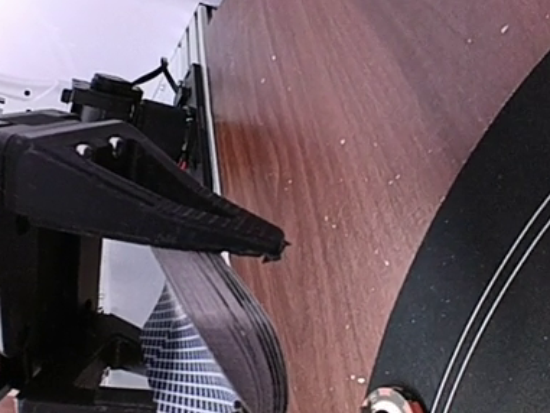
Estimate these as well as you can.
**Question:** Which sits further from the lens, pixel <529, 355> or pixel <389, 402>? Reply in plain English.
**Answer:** pixel <389, 402>

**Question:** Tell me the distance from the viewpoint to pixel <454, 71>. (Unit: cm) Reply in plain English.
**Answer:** Estimated at 22.4 cm.

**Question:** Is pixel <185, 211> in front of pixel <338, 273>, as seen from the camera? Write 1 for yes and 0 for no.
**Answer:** 1

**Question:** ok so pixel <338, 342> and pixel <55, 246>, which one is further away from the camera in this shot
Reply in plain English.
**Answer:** My answer is pixel <338, 342>.

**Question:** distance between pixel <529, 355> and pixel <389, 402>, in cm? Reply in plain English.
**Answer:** I'd say 7.6 cm.

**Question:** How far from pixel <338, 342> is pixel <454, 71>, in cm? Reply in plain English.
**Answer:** The distance is about 16.1 cm.

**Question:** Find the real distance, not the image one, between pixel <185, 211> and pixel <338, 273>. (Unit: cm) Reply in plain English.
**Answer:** It's about 16.6 cm.

